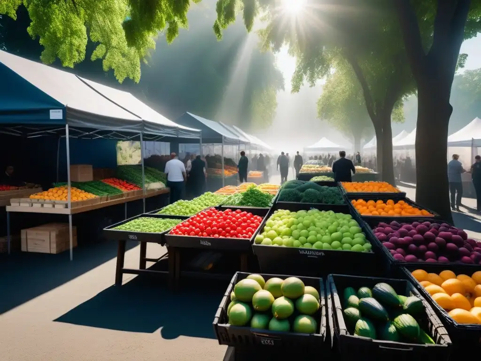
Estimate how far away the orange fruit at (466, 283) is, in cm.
293.2
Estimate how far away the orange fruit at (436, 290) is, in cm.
279.5
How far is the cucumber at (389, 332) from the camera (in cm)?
222.6
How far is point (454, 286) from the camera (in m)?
2.86
